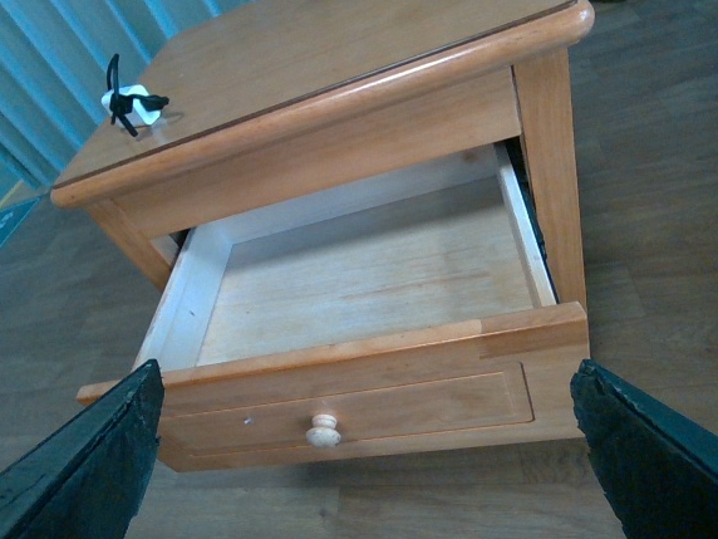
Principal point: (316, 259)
Determine the vector, in cm, from the camera's origin to the round knob, with components along x forward, y left, z up.
(35.8, -0.4, -12.7)
